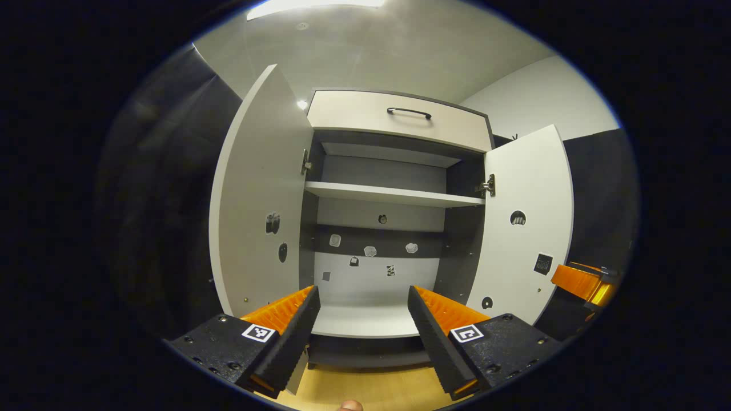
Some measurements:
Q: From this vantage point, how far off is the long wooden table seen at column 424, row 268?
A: This image doesn't seem to have a long wooden table in it.
